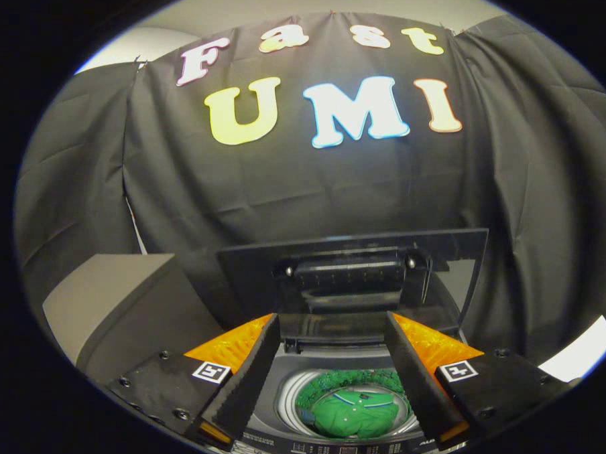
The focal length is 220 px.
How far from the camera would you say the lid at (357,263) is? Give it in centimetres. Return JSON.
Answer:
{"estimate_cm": 24.0}
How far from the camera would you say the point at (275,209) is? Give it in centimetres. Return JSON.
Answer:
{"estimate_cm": 81.5}
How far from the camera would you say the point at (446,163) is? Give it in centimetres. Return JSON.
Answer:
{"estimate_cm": 67.2}
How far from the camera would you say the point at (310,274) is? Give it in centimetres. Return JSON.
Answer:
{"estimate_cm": 25.6}
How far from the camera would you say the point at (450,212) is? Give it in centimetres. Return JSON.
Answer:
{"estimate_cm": 73.1}
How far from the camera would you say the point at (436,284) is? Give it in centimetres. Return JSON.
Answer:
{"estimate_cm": 23.8}
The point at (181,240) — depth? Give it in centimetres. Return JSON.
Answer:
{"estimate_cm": 88.0}
